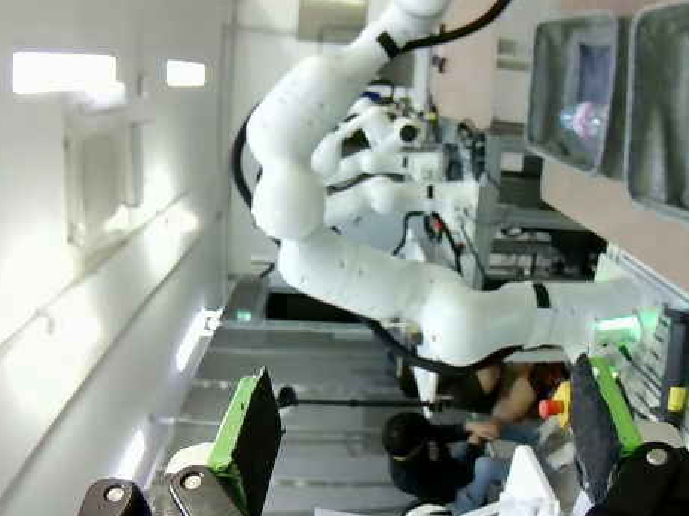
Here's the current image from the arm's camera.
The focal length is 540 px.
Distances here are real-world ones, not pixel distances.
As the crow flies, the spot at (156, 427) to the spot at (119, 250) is 1.46 m.
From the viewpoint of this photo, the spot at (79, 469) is 2.56 m away.
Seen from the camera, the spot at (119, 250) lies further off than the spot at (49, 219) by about 0.82 m.
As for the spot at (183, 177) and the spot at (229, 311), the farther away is the spot at (229, 311).
